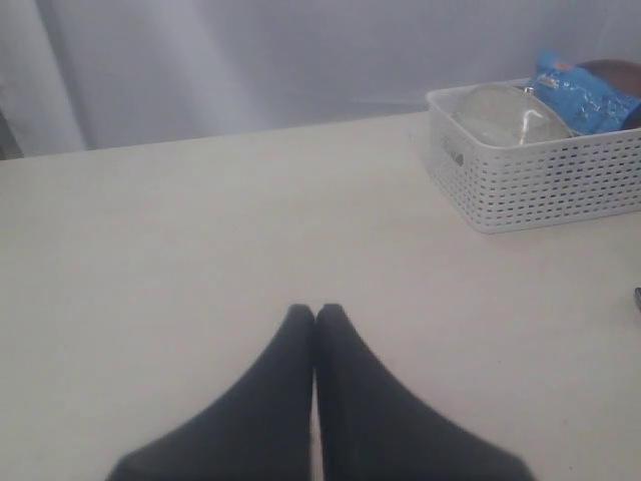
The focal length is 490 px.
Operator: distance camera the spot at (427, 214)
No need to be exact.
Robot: Roughly 20 in
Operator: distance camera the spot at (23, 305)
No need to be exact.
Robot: Roughly 17 in
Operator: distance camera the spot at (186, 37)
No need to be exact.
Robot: Roughly 26 in
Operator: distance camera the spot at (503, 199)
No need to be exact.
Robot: Roughly 18 in
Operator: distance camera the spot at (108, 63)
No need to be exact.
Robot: Roughly 26 in
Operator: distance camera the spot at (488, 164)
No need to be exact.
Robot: Roughly 17 in
